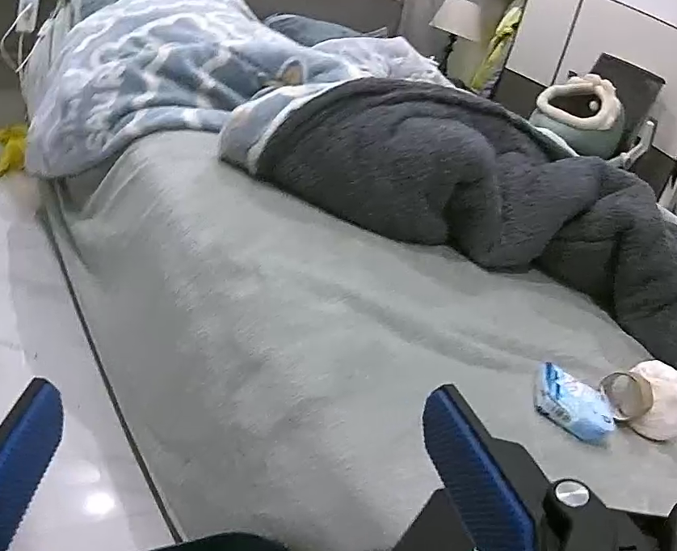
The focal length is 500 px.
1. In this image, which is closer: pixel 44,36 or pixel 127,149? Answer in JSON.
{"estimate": "pixel 127,149"}
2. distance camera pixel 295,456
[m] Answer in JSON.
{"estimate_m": 0.356}
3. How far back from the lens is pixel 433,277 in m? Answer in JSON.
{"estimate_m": 0.508}
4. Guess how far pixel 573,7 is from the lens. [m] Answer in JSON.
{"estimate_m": 2.105}
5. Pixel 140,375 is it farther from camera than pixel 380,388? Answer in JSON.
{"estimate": true}
